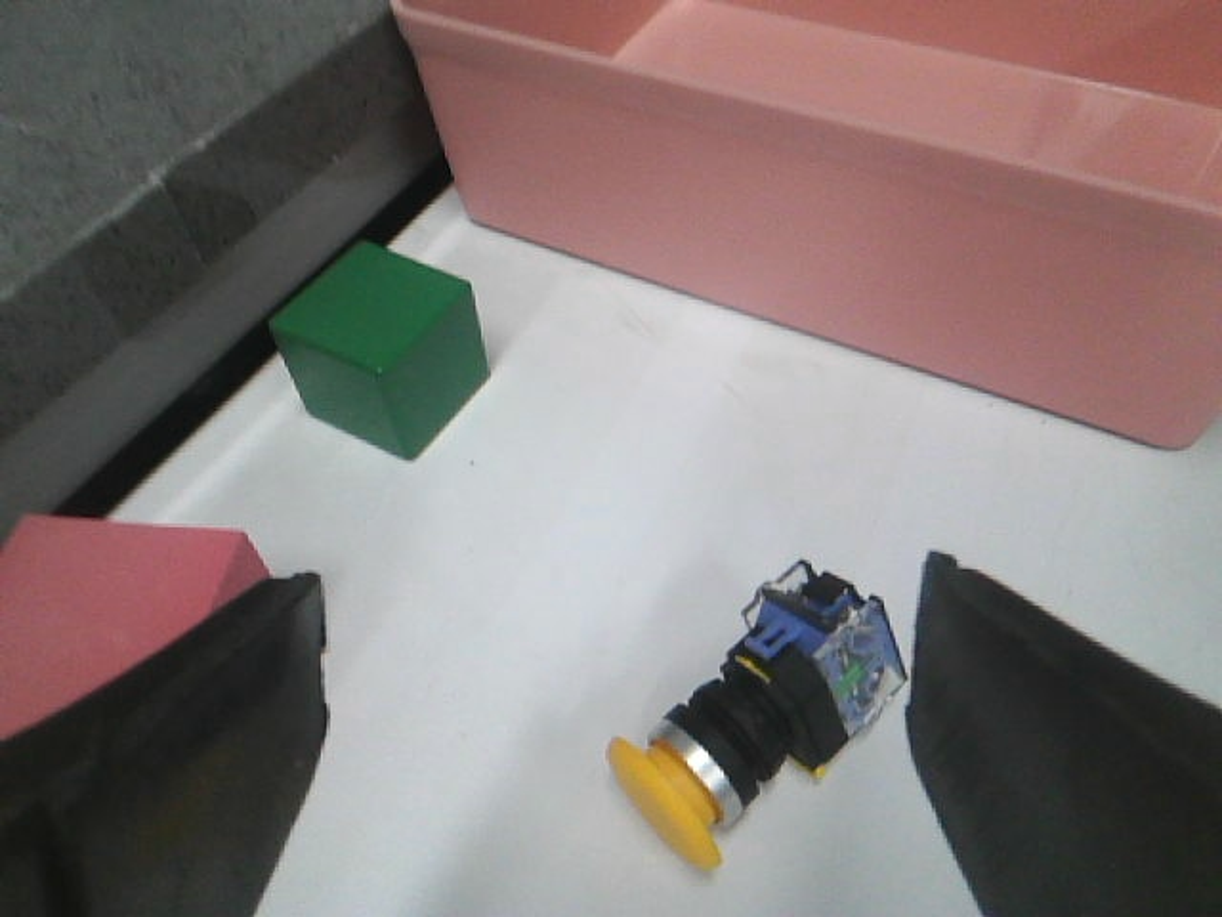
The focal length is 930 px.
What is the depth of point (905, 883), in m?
0.239
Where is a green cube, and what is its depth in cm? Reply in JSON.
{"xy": [379, 342], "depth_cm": 29.7}
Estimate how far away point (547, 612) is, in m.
0.291
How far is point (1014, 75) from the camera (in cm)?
46.0
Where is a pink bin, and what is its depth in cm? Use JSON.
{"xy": [961, 190], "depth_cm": 27.5}
